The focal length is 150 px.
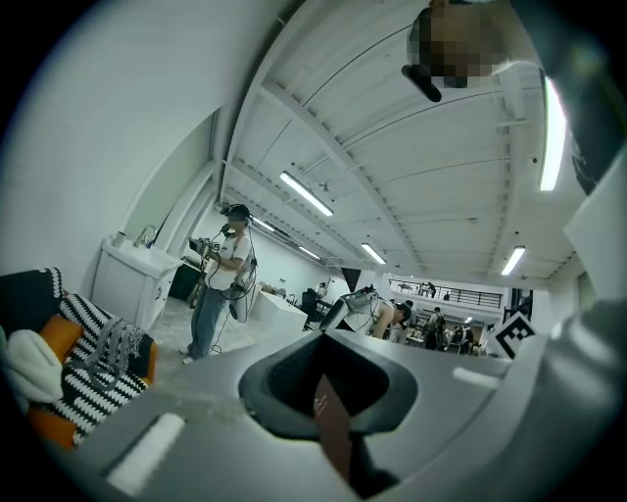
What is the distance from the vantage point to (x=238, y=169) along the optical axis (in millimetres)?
2448

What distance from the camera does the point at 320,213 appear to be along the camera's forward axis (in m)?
3.344

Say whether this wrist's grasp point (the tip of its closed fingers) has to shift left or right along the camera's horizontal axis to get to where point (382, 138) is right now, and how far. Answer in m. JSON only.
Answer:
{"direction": "right", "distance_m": 0.685}

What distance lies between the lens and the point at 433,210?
1908 millimetres

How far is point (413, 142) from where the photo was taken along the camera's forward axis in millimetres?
1183

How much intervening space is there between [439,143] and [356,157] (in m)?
0.990

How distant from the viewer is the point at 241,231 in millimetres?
1204

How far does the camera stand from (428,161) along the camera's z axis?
128.6 centimetres

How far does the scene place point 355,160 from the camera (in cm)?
172.3

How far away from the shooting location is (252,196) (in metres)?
3.702

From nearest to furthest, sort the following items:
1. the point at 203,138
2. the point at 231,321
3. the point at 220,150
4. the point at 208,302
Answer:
the point at 208,302 → the point at 203,138 → the point at 220,150 → the point at 231,321

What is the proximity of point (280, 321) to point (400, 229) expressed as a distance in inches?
112.78

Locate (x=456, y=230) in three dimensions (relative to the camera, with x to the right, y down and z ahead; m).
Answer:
(2.377, -0.418, 2.018)

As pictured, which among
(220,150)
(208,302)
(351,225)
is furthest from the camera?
(351,225)

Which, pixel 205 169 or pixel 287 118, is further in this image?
pixel 205 169

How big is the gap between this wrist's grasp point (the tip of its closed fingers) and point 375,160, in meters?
2.062

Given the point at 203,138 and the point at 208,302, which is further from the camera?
the point at 203,138

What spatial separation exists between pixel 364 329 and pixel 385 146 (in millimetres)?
2009

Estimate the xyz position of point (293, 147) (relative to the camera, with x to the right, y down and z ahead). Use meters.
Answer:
(-0.369, -1.540, 1.837)

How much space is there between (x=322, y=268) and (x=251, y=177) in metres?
3.773

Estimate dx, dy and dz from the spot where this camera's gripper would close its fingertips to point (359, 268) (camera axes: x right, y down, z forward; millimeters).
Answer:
(1279, 377, 4569)

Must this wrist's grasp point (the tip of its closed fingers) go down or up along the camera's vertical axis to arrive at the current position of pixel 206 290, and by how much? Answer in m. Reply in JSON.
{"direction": "down", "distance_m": 0.258}

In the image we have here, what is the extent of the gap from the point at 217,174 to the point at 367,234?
12.083 ft

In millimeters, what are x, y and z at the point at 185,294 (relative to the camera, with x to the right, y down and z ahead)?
(-2319, 692, 2016)

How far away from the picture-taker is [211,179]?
9.110 feet

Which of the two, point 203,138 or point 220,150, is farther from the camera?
point 220,150

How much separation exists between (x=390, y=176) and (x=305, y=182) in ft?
4.802
